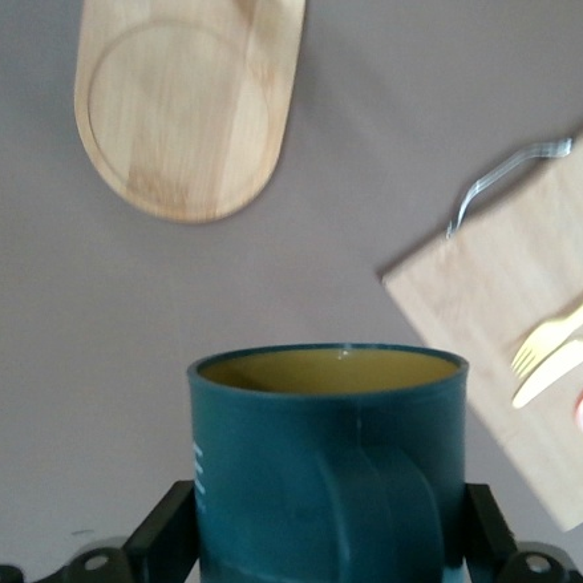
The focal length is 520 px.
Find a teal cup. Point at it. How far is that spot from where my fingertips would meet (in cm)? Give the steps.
Where the fingertips would meet: pixel (331, 519), depth ≈ 16.4 cm
Teal cup: pixel (328, 444), depth ≈ 10.6 cm
Forward = object depth − fingertip depth = 10.6 − 16.4 = -5.8 cm
Right of the fingertips ≈ 0.3 cm
Down from the fingertips ≈ -3.8 cm
Straight-line distance = √(forward² + right² + down²) = √((-5.8)² + 0.3² + (-3.8)²) = 6.9 cm
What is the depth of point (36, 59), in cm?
33.5
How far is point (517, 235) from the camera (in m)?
0.398
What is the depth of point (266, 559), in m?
0.110
